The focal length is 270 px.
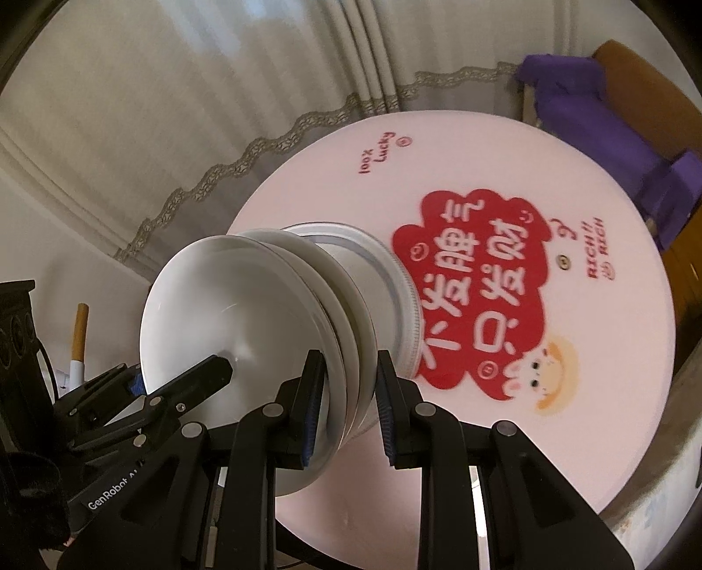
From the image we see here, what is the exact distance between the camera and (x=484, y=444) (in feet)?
0.206

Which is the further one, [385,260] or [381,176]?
[381,176]

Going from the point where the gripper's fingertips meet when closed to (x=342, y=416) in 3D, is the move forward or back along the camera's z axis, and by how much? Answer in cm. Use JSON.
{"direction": "back", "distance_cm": 3.1}

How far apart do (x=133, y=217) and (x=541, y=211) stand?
1.212 m

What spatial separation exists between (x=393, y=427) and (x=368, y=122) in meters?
0.359

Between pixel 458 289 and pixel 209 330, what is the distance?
17.6 cm

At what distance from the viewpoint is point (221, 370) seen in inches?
5.25

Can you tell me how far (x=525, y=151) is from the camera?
226mm

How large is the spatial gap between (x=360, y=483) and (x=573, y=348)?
0.191 meters

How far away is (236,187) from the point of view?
36.39 inches

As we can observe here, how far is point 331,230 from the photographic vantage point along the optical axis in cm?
21.3

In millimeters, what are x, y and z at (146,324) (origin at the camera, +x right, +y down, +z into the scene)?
(-105, 19, 114)

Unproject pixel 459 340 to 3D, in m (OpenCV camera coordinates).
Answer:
(0.083, 0.038, 0.181)

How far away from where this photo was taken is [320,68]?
622mm

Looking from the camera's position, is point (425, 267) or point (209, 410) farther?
point (425, 267)

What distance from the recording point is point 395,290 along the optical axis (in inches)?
7.45

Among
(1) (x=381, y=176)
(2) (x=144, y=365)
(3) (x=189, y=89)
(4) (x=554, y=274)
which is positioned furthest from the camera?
(3) (x=189, y=89)

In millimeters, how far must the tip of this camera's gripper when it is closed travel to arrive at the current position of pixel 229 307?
70

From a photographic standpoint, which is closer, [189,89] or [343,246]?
[343,246]

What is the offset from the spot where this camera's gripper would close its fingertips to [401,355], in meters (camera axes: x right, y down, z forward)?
(0.037, 0.008, 0.046)

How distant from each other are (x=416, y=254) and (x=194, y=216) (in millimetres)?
1033

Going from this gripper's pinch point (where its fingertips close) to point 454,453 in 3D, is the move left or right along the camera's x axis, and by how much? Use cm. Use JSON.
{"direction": "right", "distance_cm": 2.7}

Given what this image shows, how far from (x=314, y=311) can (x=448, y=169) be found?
0.228 m

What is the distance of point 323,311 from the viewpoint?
0.334ft

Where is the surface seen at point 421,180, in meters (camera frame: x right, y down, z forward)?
(0.076, -0.108, 0.247)

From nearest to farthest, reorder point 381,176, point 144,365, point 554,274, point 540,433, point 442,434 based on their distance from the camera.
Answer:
point 442,434 → point 144,365 → point 540,433 → point 554,274 → point 381,176

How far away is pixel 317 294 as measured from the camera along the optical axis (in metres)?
0.105
